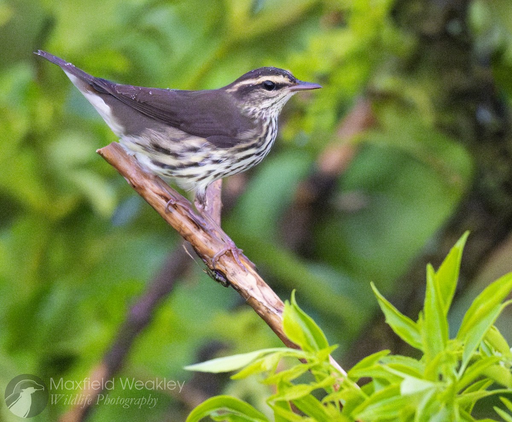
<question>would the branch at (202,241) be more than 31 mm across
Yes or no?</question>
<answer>No</answer>
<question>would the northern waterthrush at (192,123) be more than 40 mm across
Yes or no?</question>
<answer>Yes</answer>
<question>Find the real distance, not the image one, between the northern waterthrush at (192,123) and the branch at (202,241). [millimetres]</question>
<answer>82 mm or so.</answer>
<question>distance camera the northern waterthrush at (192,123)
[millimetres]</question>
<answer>437 mm or so.</answer>
